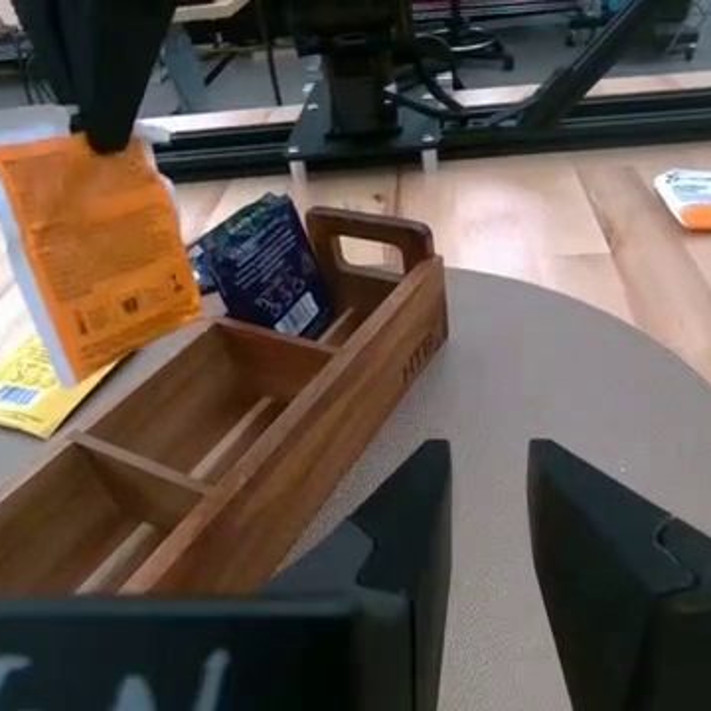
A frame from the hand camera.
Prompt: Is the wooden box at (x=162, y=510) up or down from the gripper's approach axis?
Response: It's down in the gripper's frame.

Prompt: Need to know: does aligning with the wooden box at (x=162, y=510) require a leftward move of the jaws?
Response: yes

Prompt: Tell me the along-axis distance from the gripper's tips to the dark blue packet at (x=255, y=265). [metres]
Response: It's 0.19 m.

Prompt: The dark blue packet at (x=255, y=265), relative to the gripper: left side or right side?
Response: I'm going with left.

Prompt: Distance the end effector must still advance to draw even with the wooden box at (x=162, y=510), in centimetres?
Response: About 10 cm.

